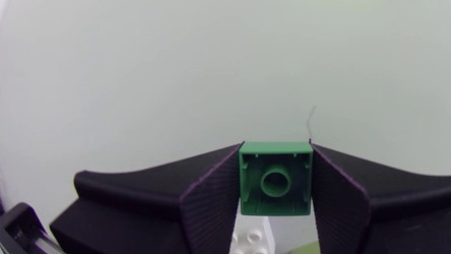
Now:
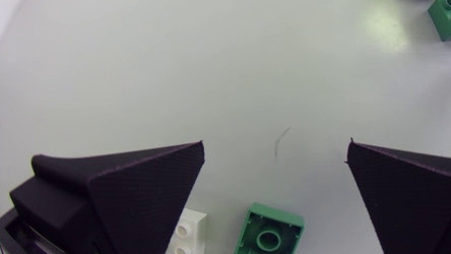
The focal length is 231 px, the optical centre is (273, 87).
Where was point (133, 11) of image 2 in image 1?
[104, 42]
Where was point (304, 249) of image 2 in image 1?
hidden
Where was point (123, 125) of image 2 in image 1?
[148, 162]
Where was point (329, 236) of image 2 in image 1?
hidden
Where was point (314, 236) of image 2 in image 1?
hidden
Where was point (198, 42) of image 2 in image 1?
[189, 50]
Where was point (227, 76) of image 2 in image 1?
[234, 75]
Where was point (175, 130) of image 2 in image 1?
[203, 147]
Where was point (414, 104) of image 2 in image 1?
[419, 44]
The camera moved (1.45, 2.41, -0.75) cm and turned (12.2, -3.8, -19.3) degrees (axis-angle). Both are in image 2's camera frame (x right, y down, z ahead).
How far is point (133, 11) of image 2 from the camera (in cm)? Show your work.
Match in image 1: (104, 42)
Lens distortion: too large to triangulate
Depth ≈ 17.8 cm
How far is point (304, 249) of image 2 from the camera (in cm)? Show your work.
Match in image 1: hidden, so can't triangulate
Depth ≈ 12.0 cm
